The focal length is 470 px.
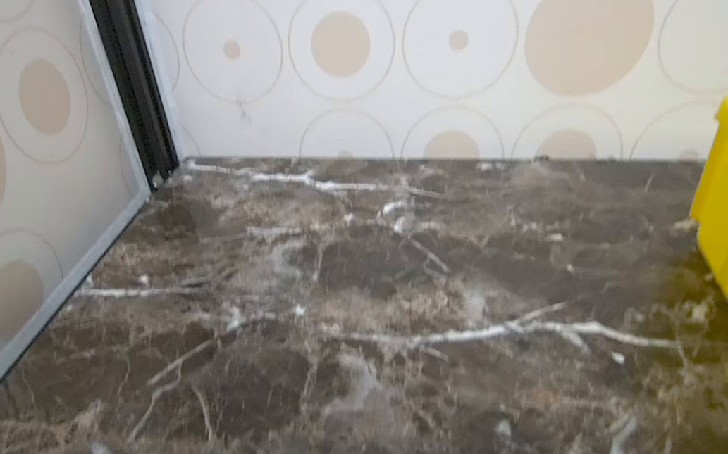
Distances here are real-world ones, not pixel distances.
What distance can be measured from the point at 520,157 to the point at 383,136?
14.2 centimetres

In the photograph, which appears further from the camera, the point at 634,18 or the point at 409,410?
the point at 634,18

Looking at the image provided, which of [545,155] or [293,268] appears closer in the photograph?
[293,268]

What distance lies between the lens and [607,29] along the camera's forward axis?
43.5 cm

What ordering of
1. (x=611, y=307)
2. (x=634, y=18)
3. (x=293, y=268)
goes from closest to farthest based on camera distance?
(x=611, y=307) < (x=293, y=268) < (x=634, y=18)

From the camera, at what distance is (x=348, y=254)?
359mm

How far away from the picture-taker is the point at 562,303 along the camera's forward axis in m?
0.313

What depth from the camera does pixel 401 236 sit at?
37.3 centimetres

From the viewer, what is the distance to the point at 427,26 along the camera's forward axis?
44.4cm

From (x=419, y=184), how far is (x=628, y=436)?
0.242 m

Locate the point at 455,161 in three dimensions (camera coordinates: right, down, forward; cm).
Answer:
(8.5, -5.9, 46.1)

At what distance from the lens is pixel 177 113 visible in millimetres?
511

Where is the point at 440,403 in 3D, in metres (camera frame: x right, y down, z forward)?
(0.039, 0.088, 0.259)

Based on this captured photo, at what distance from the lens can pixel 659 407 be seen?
0.836 ft

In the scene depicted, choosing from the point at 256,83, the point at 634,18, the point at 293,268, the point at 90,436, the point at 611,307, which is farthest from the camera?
the point at 256,83

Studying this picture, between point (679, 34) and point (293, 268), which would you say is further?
point (679, 34)

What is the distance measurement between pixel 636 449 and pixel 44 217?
436 mm

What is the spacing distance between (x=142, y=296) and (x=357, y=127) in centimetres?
27.1

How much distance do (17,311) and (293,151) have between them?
0.291m

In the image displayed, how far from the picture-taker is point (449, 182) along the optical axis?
1.416ft

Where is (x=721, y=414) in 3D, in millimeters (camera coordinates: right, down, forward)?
(175, 86, 250)

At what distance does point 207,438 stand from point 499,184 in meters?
0.302

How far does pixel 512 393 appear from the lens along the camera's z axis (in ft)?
0.861
